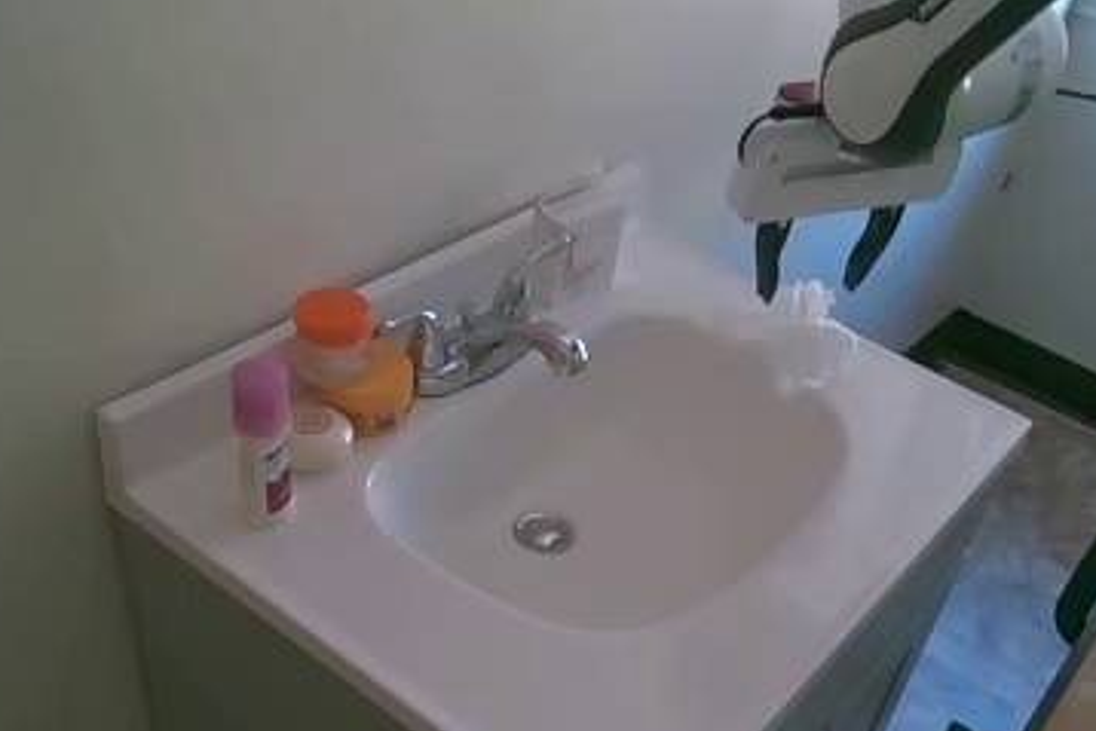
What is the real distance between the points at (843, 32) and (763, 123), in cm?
14.6
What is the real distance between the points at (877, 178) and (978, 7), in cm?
28.4
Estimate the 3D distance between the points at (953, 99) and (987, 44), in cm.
5.6
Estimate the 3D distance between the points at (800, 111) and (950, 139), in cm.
15.7
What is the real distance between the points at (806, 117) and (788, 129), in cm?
1.6
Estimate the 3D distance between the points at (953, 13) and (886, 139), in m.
0.088
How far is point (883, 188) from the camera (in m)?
1.005
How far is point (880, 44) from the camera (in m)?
0.765
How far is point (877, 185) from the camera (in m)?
1.000
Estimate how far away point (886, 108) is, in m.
0.776
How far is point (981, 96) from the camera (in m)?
0.794
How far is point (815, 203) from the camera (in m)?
0.992
